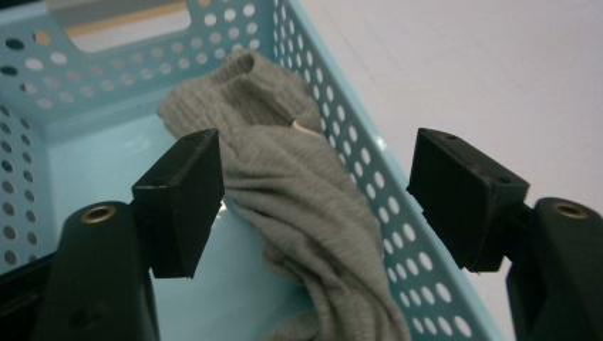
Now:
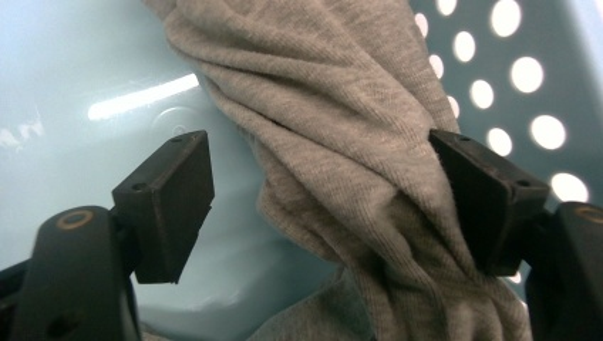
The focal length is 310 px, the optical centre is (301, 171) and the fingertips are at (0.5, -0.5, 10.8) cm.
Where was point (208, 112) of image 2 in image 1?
[231, 225]
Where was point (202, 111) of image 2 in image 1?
[228, 225]
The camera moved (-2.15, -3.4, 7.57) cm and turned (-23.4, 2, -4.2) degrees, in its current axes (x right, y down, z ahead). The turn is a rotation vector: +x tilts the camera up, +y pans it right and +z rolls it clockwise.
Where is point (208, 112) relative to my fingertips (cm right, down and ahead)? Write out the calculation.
Same point in image 1: (231, 225)
Lens distortion: small, but there's too little parallax to triangulate reliably
Estimated depth ~ 13.7 cm
Right of the camera = (x - centre x) * depth / focal length = (208 - 301) * 13.7 / 310 = -4.1 cm
Down from the camera = (y - centre y) * depth / focal length = (112 - 171) * 13.7 / 310 = -2.6 cm
From the fingertips = (right, down, depth) - fingertips = (-4.1, -2.6, 13.7) - (0.5, -0.5, 10.8) = (-4.6, -2.1, 2.9) cm
Is that point where the fingertips would close? no
